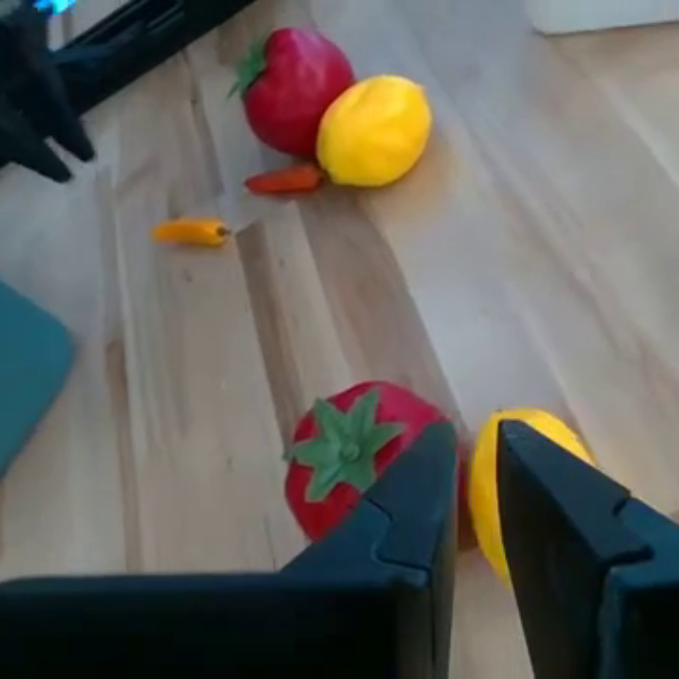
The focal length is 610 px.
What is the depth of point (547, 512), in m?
0.075
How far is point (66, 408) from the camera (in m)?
0.366
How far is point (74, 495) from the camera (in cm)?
33.4
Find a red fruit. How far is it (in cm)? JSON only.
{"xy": [295, 68], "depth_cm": 32.6}
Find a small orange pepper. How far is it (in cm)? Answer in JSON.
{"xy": [191, 232], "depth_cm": 37.6}
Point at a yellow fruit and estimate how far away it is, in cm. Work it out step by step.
Pixel: (374, 129)
Opposite edges: (319, 131), (429, 131)
Size in the image = 429 − 319 = 110 px
Physical size ≈ 5.7 cm
Distance from the camera = focal length × physical size / size in the image = 610 × 5.7 / 110 = 31.6 cm
